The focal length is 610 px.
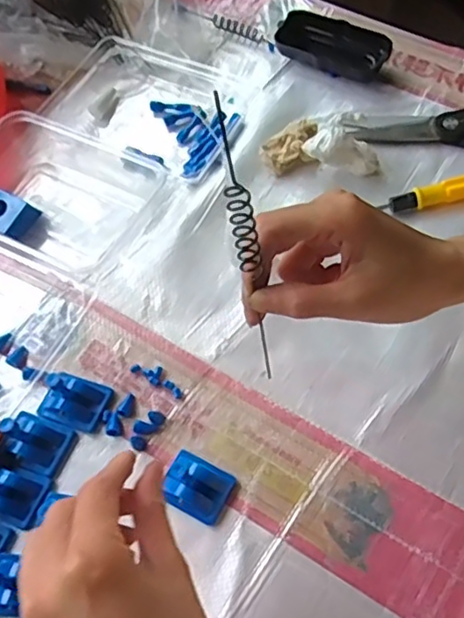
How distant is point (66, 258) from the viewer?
526 mm

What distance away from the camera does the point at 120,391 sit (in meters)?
0.456

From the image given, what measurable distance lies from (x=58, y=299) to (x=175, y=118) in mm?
207

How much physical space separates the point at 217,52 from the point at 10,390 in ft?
1.271

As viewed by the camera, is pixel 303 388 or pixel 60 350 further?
pixel 60 350

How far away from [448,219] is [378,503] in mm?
243

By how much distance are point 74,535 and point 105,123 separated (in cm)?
42.4

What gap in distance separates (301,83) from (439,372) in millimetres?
316

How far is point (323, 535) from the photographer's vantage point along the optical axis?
1.256ft

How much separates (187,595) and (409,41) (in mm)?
547

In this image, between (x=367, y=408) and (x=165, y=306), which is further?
(x=165, y=306)

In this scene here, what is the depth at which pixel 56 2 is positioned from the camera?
0.678 meters

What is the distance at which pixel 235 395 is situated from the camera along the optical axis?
1.437 feet

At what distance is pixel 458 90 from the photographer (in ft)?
1.808

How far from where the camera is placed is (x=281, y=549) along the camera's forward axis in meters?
0.383

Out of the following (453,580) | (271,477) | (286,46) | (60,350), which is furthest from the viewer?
(286,46)

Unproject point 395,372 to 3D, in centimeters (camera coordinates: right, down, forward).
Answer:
(12.0, 4.6, 42.7)

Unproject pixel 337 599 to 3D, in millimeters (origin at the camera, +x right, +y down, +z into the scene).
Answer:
(65, 176, 366)

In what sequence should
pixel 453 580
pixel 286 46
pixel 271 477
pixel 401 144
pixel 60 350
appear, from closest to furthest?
1. pixel 453 580
2. pixel 271 477
3. pixel 60 350
4. pixel 401 144
5. pixel 286 46

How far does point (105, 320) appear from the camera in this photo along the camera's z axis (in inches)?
18.94

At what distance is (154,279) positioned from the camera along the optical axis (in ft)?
1.623

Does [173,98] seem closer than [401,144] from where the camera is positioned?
No

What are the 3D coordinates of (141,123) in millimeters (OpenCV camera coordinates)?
(-82, -176, 590)
